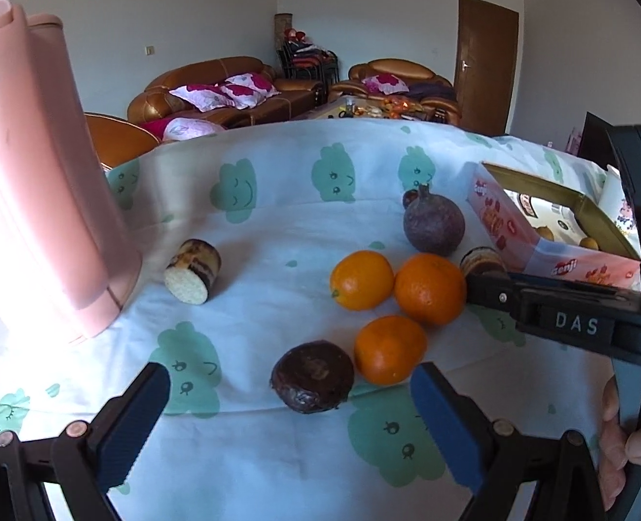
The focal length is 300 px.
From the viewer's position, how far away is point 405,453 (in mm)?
116

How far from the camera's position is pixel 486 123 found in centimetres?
362.4

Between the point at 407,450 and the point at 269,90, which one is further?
the point at 269,90

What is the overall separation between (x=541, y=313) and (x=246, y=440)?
0.147 m

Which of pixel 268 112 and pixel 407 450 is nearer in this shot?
pixel 407 450

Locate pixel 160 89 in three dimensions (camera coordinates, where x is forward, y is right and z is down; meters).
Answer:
(1.891, -1.261, -1.449)

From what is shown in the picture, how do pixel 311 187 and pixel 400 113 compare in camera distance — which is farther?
pixel 400 113

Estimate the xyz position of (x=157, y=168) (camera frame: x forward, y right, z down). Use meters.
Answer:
(0.245, -0.153, -0.091)

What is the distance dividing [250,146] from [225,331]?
0.592ft

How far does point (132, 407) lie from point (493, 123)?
491.3cm

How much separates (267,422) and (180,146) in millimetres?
259

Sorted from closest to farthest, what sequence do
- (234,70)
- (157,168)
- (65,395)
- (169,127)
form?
(65,395) → (157,168) → (169,127) → (234,70)

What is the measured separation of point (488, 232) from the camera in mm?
261

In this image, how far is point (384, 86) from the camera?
302.4 centimetres

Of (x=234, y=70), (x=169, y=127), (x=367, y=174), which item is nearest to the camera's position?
(x=367, y=174)

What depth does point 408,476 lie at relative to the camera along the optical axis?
107 millimetres

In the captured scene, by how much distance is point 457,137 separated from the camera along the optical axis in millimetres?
313

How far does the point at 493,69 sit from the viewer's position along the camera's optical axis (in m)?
3.078

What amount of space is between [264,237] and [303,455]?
168mm

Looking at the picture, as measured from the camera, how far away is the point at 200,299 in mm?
178

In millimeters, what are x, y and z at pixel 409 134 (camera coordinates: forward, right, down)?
(303, 102, -142)

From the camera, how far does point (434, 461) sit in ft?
0.366

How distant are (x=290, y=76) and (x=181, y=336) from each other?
426.0cm
